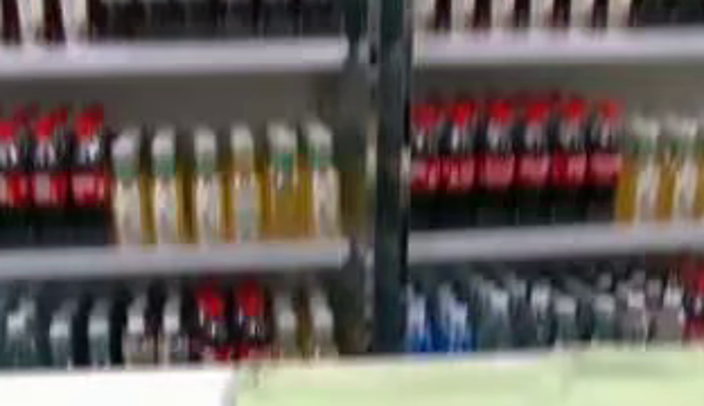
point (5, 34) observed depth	127.3 cm
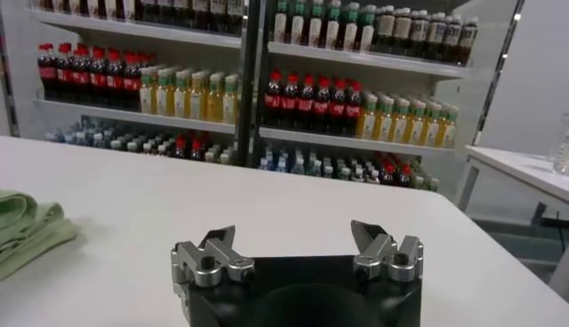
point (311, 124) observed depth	131.8 cm
